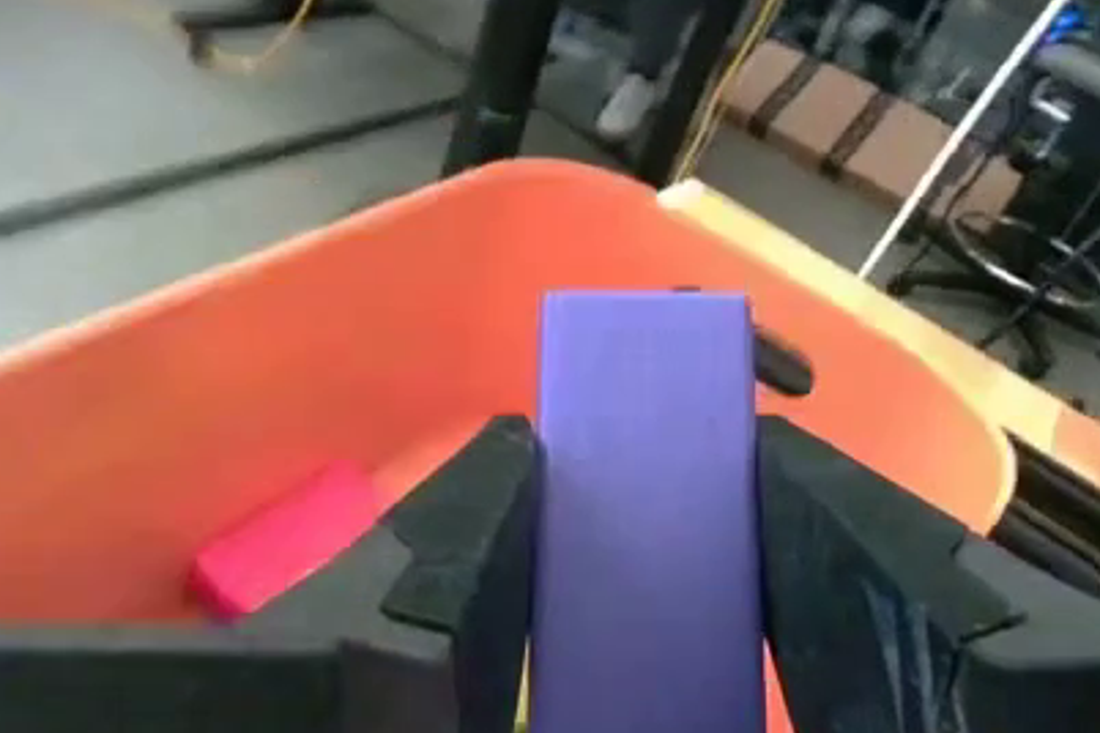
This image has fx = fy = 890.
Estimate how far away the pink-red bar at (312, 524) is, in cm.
26.9
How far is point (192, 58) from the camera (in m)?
2.44
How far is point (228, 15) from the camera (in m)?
2.67
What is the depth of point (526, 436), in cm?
9.7
